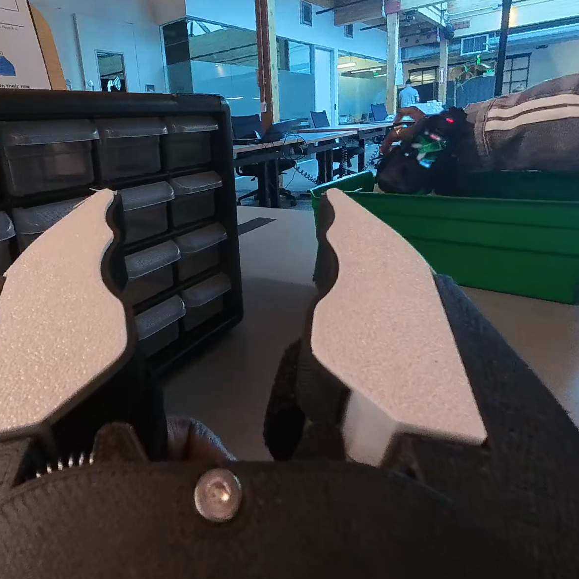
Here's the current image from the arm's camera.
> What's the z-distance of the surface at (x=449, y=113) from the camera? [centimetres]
It's roughly 46.7 cm from the lens.
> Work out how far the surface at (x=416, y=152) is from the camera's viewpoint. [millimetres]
Looks like 467 mm.
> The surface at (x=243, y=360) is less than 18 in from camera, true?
yep
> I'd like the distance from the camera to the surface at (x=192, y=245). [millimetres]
The camera is 310 mm from the surface at (x=192, y=245).
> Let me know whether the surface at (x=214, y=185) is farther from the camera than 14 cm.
yep
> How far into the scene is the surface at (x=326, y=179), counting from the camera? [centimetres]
Approximately 452.0 cm.
